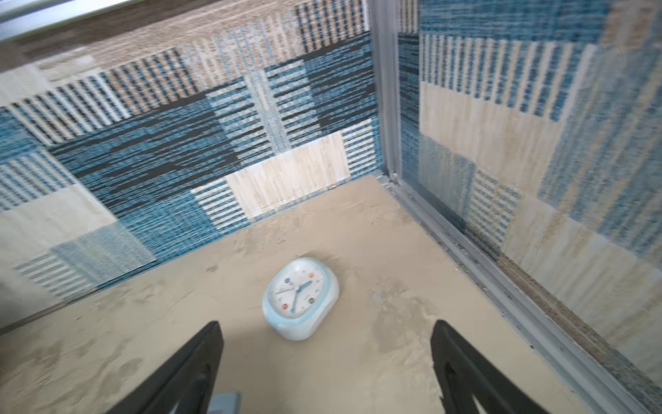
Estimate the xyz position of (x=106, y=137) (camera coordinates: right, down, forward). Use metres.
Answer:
(-0.358, -0.102, 0.377)

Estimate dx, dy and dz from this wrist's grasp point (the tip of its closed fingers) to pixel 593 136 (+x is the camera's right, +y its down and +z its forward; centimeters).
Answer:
(20.7, -10.0, 8.5)

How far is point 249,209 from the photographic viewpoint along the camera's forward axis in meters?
0.53

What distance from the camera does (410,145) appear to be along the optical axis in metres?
0.46

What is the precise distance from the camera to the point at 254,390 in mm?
282

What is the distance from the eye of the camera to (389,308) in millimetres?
318

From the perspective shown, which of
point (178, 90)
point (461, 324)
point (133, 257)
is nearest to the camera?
point (461, 324)

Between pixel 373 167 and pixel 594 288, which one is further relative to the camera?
pixel 373 167

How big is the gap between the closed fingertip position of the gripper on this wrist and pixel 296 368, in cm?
24.1

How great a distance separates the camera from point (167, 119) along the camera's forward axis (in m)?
0.39

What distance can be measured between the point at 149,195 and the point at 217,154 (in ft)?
0.48

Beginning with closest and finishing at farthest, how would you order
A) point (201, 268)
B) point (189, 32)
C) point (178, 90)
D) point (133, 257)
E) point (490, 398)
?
point (490, 398), point (189, 32), point (178, 90), point (201, 268), point (133, 257)

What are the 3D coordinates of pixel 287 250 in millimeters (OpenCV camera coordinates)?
(-74, 79, 436)

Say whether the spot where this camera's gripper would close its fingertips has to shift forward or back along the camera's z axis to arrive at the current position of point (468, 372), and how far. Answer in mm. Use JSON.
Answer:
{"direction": "back", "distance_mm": 24}

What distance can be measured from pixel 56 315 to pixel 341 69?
0.70 m

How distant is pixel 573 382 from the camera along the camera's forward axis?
0.791 ft

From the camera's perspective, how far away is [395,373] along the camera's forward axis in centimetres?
26.4

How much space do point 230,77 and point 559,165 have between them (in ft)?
1.44

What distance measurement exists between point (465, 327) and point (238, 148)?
0.45 meters

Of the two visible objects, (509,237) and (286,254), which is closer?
(509,237)

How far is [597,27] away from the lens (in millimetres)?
160

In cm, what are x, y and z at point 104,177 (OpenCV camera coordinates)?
(-38.9, -4.4, 40.6)

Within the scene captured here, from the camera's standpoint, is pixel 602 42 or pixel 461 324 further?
pixel 461 324

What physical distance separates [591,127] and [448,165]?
18.7 centimetres

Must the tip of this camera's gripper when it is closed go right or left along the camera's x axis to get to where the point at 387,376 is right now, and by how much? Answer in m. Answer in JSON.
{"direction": "right", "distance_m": 0.068}

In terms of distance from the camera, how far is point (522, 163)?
0.25 meters

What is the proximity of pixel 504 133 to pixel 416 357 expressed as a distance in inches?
10.04
